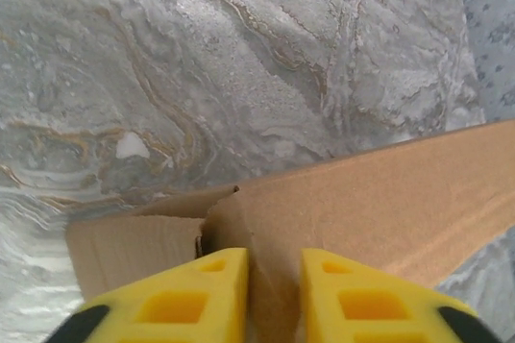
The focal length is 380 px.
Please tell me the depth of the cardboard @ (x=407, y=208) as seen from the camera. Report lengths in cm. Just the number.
15.0

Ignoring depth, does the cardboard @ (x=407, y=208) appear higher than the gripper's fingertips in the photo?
yes

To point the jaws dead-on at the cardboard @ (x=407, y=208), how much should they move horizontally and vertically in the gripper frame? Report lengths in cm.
right 5.4 and down 2.2

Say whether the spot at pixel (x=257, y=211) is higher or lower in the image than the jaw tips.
higher

